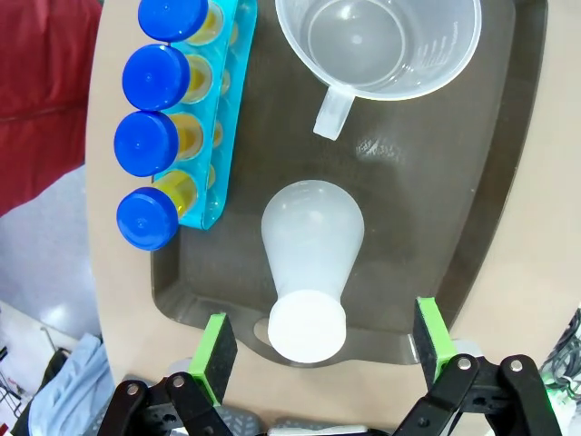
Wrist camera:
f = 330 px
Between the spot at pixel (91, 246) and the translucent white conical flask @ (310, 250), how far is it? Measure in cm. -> 26.3
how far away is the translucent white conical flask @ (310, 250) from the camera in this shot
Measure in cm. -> 18.7
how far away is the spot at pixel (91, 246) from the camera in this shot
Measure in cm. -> 31.3
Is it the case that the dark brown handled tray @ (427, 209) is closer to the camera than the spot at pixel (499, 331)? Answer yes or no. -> yes
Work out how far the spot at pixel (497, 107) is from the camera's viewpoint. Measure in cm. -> 22.9
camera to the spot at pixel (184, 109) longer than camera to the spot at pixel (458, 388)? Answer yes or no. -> yes
